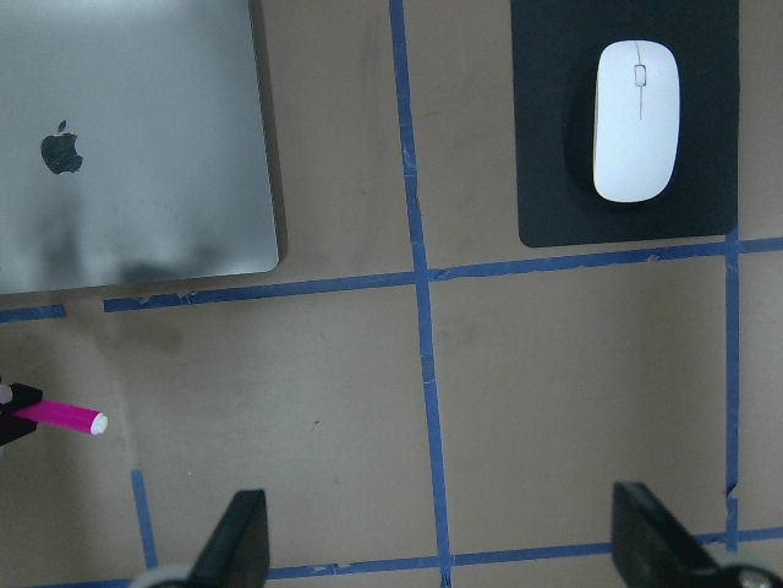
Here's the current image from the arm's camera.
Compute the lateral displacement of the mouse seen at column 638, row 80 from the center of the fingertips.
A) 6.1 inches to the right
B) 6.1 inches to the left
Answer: A)
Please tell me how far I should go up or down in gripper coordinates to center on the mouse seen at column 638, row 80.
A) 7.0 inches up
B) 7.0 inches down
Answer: A)
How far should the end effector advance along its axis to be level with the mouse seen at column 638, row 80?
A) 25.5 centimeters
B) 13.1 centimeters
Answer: A)
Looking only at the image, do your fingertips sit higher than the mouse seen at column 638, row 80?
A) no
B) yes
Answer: A)
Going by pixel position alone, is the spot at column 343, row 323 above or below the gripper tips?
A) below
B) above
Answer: B)
